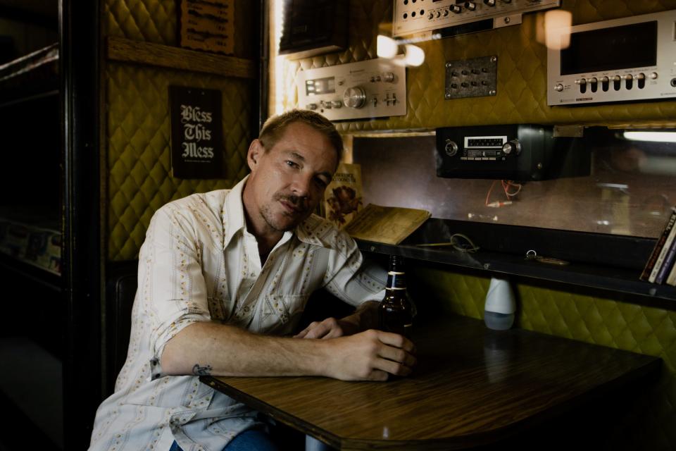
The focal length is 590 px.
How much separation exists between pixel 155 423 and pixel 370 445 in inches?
31.2

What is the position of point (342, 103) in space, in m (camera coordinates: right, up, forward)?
(0.02, 0.51, 2.50)

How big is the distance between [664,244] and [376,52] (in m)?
1.32

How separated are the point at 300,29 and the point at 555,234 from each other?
4.51 ft

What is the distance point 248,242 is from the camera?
1.80 m

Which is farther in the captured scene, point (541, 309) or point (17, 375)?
point (17, 375)

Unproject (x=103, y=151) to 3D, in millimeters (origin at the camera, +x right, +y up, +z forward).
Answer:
(-885, 281, 2248)

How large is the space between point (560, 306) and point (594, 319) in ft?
0.38

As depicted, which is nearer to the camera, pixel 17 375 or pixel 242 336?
pixel 242 336

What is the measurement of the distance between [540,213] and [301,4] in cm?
132

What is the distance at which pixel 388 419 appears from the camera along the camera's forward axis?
47.3 inches

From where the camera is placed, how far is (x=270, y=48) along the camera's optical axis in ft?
8.80

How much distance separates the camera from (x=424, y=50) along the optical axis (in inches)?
86.7

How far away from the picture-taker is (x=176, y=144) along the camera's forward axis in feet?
8.01

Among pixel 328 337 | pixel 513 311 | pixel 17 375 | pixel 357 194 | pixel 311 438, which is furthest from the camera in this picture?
pixel 17 375

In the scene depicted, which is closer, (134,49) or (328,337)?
(328,337)

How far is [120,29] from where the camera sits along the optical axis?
7.45ft

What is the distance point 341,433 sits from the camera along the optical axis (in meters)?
1.13

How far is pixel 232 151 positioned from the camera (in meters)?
2.65

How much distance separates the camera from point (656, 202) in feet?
6.09

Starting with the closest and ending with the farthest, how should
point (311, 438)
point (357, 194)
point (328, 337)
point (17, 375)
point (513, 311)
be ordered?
point (311, 438) < point (328, 337) < point (513, 311) < point (357, 194) < point (17, 375)

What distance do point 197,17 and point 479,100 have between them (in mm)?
1231

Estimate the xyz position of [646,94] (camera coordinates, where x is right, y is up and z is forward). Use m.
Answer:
(0.84, 0.36, 1.62)
